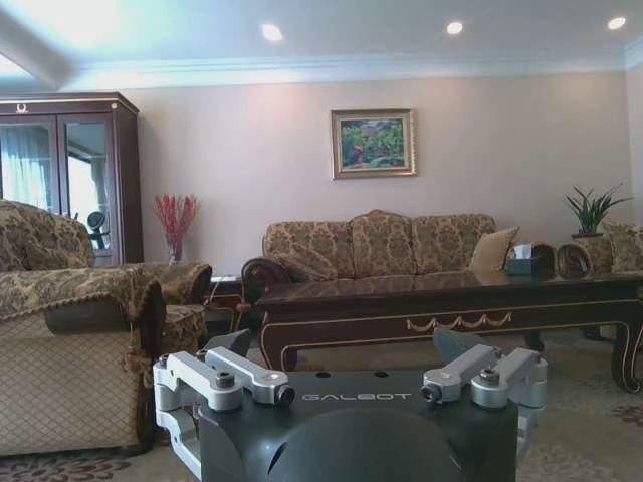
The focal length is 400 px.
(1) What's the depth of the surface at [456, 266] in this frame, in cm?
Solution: The camera is 337.1 cm from the surface at [456, 266].
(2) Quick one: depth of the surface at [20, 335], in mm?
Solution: Maybe 1255 mm.
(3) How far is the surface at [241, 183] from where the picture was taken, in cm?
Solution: It's 367.9 cm away.
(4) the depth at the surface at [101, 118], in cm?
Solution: Estimated at 320.7 cm.
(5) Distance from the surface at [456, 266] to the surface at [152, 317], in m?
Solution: The distance is about 2.603 m.
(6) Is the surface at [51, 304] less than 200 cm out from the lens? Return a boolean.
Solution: True
